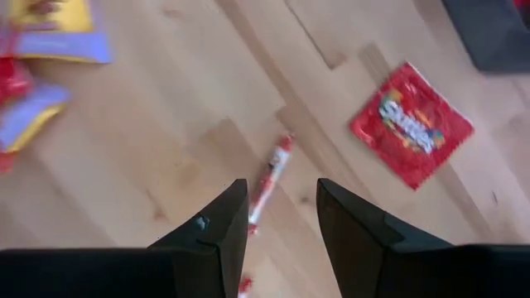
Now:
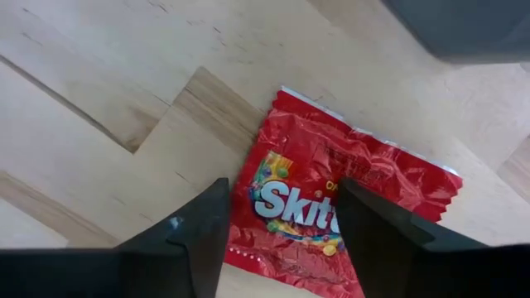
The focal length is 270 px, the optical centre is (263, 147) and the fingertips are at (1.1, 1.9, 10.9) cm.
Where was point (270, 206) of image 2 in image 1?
[386, 112]
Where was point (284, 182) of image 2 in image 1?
[396, 103]
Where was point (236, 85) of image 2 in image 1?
[386, 55]
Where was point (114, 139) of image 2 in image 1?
[323, 57]
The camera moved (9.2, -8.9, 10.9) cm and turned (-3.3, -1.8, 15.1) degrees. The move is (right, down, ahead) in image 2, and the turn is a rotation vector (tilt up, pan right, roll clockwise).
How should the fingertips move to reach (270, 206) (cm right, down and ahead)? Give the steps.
In image 1: (386, 112)
Lens distortion: small
With the camera's turn undone = (386, 112) rotated by (3.3, 1.8, -15.1) degrees = (382, 63)
Parallax in y = 63 - 206 = -143 px
Pixels from centre = 63 - 147 = -84 px
Depth = (focal length * move down - pixels from centre * move ahead) / parallax = (270 * (-8.9) - (-84) * 10.9) / (-143) = (-2403 - (-915.6)) / (-143) = -1487.4 / (-143) = 10.4 cm
Right of the camera = (x - centre x) * depth / focal length = (270 - 263) * 10.4 / 270 = 0.3 cm
Down from the camera = (y - centre y) * depth / focal length = (206 - 147) * 10.4 / 270 = 2.3 cm
From the fingertips = (right, down, depth) - fingertips = (0.3, 2.3, 10.4) - (1.1, 1.9, 10.9) = (-0.8, 0.4, -0.5) cm
Between the fingers? yes
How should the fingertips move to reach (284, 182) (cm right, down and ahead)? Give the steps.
In image 1: (396, 103)
Lens distortion: small
With the camera's turn undone = (396, 103) rotated by (3.3, 1.8, -15.1) degrees = (390, 51)
Parallax in y = 51 - 182 = -131 px
Pixels from centre = 51 - 147 = -96 px
Depth = (focal length * move down - pixels from centre * move ahead) / parallax = (270 * (-8.9) - (-96) * 10.9) / (-131) = (-2403 - (-1046.4)) / (-131) = -1356.6 / (-131) = 10.4 cm
Right of the camera = (x - centre x) * depth / focal length = (284 - 263) * 10.4 / 270 = 0.8 cm
Down from the camera = (y - centre y) * depth / focal length = (182 - 147) * 10.4 / 270 = 1.3 cm
From the fingertips = (right, down, depth) - fingertips = (0.8, 1.3, 10.4) - (1.1, 1.9, 10.9) = (-0.3, -0.6, -0.5) cm
Between the fingers? yes
